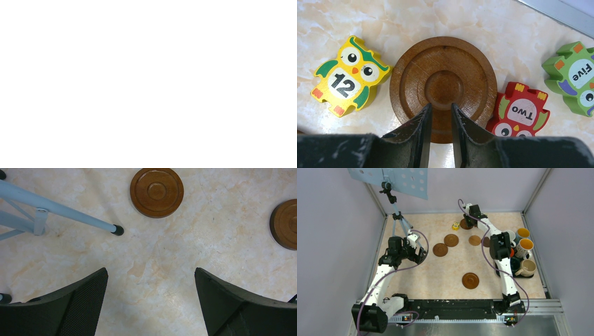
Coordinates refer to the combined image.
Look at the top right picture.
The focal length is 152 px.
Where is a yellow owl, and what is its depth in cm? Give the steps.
Pixel: (345, 78)
Endpoints: (328, 102), (373, 52)
Size in the image = sqrt((373 - 328)^2 + (102 - 52)^2) = 67 px
Physical size ≈ 6.4 cm
Distance = focal length * physical size / size in the image = 152 * 6.4 / 67 = 14.5 cm
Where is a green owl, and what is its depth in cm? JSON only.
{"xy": [574, 78], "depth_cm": 15.2}
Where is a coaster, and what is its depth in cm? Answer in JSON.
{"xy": [443, 77], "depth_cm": 15.8}
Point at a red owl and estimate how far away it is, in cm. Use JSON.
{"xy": [517, 112], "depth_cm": 15.1}
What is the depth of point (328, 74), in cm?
14.1
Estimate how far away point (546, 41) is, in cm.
16.7
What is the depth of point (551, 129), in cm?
17.3
